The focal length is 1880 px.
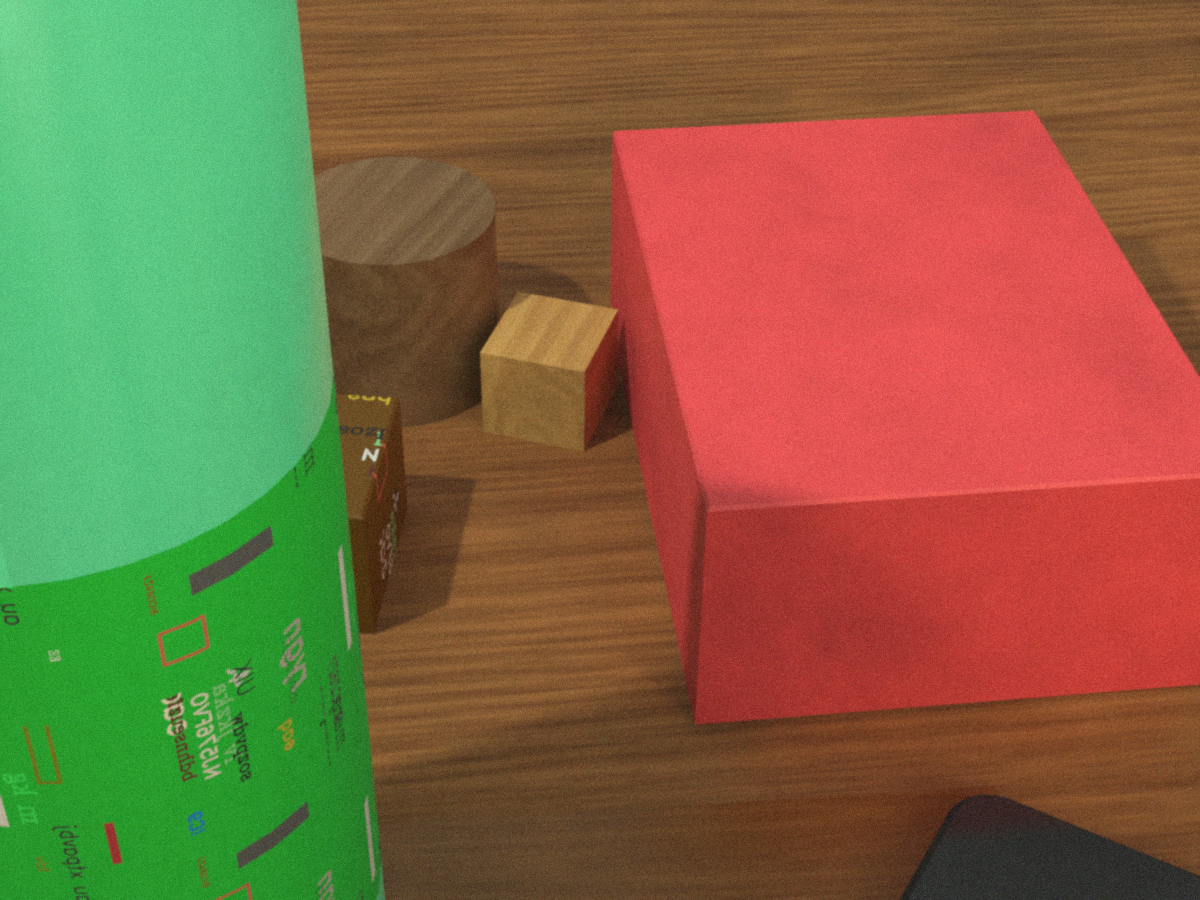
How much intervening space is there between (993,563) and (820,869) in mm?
79

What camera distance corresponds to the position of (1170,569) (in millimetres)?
434

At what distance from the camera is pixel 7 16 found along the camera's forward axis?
0.685 ft

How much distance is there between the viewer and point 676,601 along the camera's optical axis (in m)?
0.467

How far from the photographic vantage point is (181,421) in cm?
25.0

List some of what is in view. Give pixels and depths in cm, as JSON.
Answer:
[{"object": "box", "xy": [901, 418], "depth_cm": 43.2}, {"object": "block", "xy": [549, 370], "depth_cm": 51.7}]

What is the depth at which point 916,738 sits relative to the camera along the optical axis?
0.446 m

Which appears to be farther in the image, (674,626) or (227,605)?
(674,626)

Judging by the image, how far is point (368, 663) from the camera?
464 millimetres

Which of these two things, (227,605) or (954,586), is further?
(954,586)

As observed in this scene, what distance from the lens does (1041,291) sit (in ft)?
1.556

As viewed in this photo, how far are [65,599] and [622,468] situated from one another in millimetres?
280

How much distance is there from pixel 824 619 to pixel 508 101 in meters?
0.324

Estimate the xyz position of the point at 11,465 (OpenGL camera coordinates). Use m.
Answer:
(-0.076, -0.002, -0.242)

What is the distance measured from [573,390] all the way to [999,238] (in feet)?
0.398

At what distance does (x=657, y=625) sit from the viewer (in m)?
0.475

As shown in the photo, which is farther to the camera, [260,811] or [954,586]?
[954,586]

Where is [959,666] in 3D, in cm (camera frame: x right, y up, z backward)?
(8.5, -5.1, -44.6)
